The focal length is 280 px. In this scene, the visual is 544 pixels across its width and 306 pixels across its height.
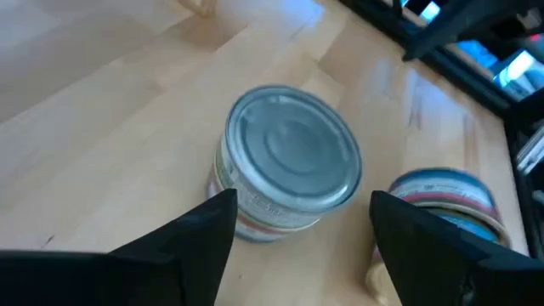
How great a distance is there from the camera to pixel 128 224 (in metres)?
0.169

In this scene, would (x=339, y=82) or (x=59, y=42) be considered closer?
(x=59, y=42)

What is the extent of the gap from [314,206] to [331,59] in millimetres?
291

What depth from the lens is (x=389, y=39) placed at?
49.4 centimetres

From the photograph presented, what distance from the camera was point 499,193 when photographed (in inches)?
14.67

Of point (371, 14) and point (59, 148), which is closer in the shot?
point (59, 148)

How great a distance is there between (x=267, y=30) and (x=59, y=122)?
25.3 centimetres

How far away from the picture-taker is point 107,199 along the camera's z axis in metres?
0.171

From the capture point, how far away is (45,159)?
0.169m

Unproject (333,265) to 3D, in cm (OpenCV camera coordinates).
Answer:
(4.6, 8.5, 21.2)

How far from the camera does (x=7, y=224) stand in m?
0.145

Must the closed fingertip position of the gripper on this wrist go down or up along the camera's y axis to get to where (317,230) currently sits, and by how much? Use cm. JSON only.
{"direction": "down", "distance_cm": 4.2}

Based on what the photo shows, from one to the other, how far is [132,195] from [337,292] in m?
0.160

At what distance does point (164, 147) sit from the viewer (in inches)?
8.11

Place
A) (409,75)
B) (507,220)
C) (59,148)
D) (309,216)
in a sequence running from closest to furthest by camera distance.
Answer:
(309,216), (59,148), (507,220), (409,75)

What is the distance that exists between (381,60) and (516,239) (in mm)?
300

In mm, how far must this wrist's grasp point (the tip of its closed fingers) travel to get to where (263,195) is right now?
27

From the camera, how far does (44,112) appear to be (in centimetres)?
18.3

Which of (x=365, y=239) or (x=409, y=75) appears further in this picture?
(x=409, y=75)

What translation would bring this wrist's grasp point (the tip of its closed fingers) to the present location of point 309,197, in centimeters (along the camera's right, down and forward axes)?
(0.8, 0.3, 3.2)

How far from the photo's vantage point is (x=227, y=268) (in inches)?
7.06

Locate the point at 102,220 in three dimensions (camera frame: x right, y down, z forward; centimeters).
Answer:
(-10.3, 3.9, 16.4)

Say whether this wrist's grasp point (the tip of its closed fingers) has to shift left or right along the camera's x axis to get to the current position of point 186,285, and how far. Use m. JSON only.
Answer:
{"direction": "left", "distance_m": 0.031}

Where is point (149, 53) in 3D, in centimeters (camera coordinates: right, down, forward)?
(-11.3, -9.2, 24.7)

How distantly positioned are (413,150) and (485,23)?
0.599 ft

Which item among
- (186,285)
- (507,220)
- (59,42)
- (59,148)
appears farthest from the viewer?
(507,220)

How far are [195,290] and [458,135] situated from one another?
461 millimetres
